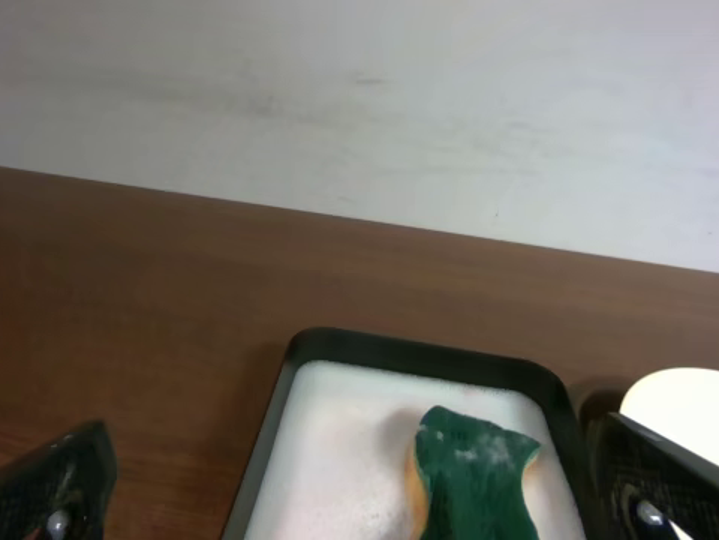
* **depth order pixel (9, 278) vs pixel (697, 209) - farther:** pixel (697, 209)
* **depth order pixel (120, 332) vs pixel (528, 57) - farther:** pixel (528, 57)
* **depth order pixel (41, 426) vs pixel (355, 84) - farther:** pixel (355, 84)
